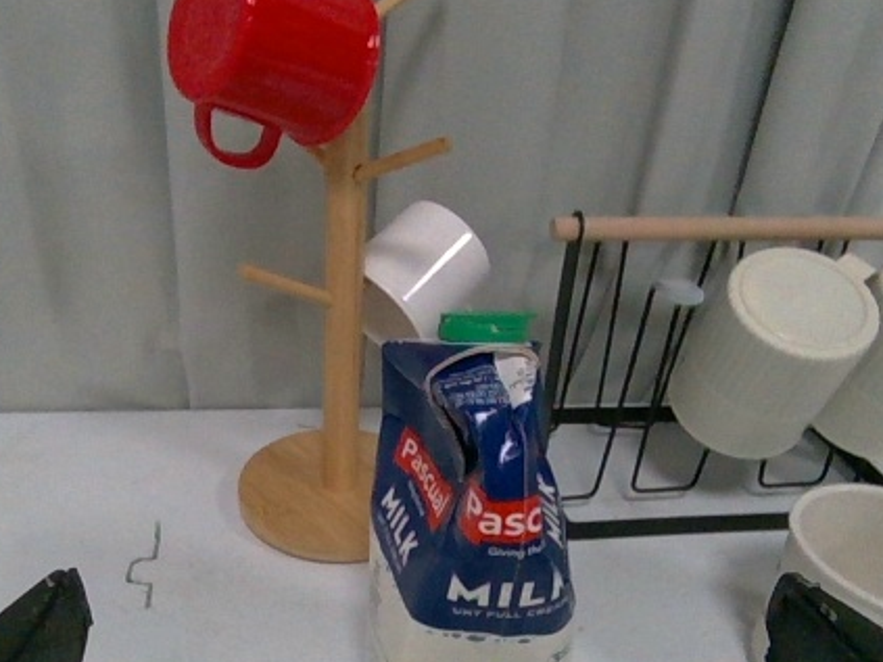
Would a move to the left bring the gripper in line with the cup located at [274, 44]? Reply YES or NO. YES.
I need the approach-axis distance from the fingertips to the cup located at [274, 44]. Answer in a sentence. Moving straight along its axis, the tool tip reaches the level of the cup located at [274, 44] after 28.5 centimeters.
